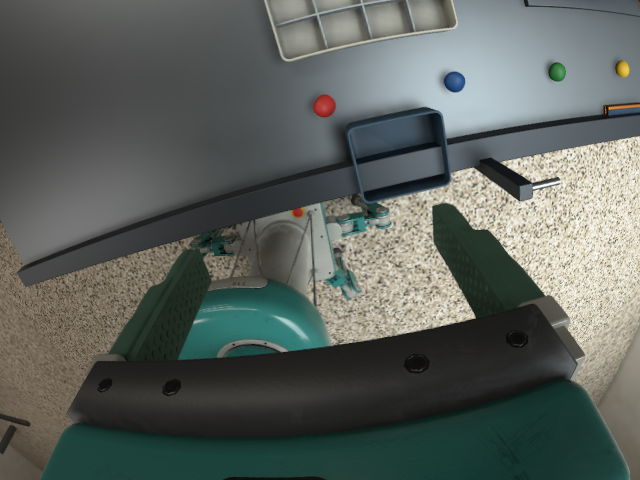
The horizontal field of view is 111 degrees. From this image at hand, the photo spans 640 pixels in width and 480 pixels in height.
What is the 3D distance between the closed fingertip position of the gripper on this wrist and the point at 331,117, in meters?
0.303

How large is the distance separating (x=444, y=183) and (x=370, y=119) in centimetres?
12.6

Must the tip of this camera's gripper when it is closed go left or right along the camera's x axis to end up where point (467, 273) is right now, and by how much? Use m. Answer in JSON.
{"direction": "right", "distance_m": 0.054}

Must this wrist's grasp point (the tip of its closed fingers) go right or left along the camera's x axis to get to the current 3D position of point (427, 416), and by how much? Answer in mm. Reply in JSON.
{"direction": "right", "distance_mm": 20}

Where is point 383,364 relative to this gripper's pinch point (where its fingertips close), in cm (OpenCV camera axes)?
(1.4, 2.1, -9.5)

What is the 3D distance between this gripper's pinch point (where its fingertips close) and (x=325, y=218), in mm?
978

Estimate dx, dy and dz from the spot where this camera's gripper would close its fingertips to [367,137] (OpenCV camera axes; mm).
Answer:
(65, -137, 266)

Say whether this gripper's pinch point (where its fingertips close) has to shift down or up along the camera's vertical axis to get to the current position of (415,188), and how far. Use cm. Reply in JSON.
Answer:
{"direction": "up", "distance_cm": 6.9}

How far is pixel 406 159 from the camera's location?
1.329 ft

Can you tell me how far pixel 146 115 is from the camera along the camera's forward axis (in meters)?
0.400

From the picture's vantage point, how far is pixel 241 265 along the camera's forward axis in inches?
59.01

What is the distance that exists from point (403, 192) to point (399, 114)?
10.0cm

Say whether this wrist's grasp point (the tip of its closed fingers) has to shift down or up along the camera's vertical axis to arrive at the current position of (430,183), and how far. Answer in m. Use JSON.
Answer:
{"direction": "up", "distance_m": 0.077}

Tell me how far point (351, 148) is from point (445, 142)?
4.63 inches

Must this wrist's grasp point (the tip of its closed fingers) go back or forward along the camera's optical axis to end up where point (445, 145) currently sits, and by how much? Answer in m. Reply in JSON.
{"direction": "forward", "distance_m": 0.225}

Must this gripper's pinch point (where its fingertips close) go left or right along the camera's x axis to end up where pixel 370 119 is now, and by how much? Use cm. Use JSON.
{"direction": "right", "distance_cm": 6.5}

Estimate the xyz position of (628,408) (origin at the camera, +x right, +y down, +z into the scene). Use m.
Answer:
(2.938, 1.605, 1.871)

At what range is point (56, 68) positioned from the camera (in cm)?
35.1

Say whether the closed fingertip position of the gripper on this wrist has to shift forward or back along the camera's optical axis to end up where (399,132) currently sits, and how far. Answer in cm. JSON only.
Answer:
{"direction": "forward", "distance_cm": 26.2}

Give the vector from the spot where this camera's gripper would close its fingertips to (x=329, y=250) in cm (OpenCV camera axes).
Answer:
(3.5, 3.4, 98.6)
